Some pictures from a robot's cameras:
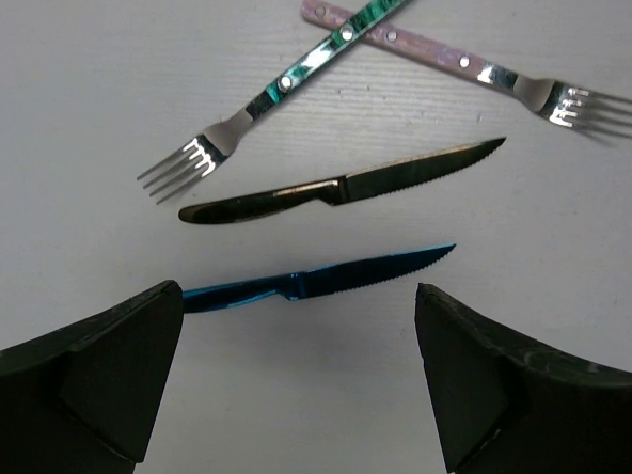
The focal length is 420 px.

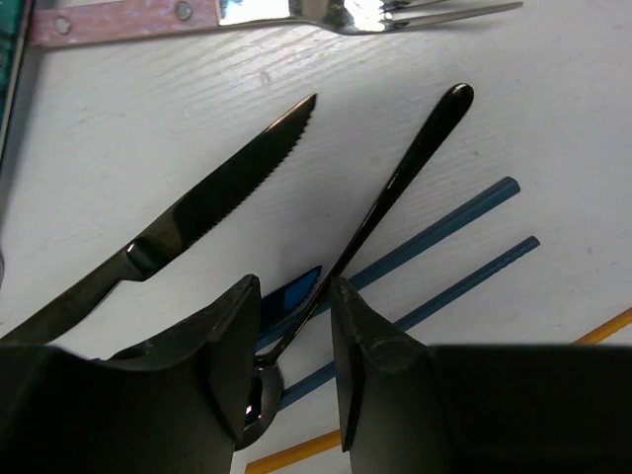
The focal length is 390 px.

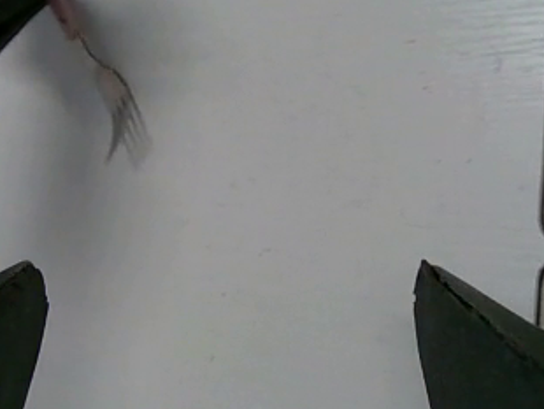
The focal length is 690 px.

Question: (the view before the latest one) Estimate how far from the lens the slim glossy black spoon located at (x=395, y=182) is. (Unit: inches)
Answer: The camera is 6.4 inches from the slim glossy black spoon located at (x=395, y=182).

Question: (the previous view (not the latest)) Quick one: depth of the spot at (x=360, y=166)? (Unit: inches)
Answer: 6.4 inches, roughly.

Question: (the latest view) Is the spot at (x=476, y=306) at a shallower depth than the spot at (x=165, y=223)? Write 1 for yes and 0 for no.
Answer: 1

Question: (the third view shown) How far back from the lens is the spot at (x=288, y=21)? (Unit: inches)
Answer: Roughly 13.3 inches from the viewpoint.

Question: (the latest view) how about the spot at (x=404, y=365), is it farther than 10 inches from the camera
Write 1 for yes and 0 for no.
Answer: 1

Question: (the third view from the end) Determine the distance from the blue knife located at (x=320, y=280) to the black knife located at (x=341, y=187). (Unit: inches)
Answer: Roughly 2.6 inches in a straight line.

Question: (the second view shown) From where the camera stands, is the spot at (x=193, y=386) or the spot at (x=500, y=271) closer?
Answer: The closer one is the spot at (x=193, y=386).

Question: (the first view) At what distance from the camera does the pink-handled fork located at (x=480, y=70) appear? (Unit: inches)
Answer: Close to 10.2 inches.

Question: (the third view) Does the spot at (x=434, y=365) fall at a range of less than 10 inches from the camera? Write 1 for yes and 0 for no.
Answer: 1

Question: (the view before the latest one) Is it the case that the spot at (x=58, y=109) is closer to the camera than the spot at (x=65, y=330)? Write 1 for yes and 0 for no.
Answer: 1

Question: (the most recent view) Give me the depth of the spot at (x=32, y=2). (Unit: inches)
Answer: About 16.9 inches from the camera.

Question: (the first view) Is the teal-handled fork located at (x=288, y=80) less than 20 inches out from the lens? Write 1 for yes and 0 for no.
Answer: 1

